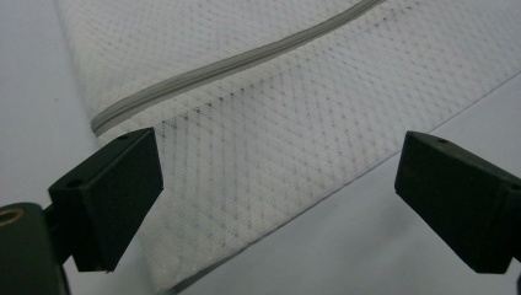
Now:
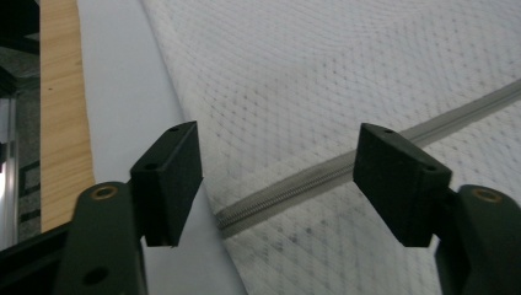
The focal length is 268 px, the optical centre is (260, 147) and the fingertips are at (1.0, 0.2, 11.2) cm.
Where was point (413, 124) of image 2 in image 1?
[267, 43]
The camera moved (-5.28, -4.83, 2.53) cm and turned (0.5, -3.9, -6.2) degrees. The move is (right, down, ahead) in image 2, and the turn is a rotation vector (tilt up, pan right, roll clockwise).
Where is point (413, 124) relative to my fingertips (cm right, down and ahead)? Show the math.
In image 1: (267, 43)
Lens distortion: small
Without the rotation = (267, 43) rotated by (-0.5, 3.9, 6.2) degrees = (296, 47)
Parallax in x = 296 - 413 = -117 px
Pixels from centre = 296 - 260 = 36 px
Depth = (focal length × move right - pixels from centre × move ahead) / parallax = (268 × (-5.28) - 36 × 2.53) / (-117) = (-1415.04 - 91.08) / (-117) = -1506.12 / (-117) = 12.9 cm
Right of the camera = (x - centre x) × depth / focal length = (413 - 260) × 12.9 / 268 = 7.4 cm
Down from the camera = (y - centre y) × depth / focal length = (124 - 147) × 12.9 / 268 = -1.1 cm
From the fingertips = (right, down, depth) - fingertips = (7.4, -1.1, 12.9) - (1.0, 0.2, 11.2) = (6.4, -1.3, 1.7) cm
Between the fingers? no
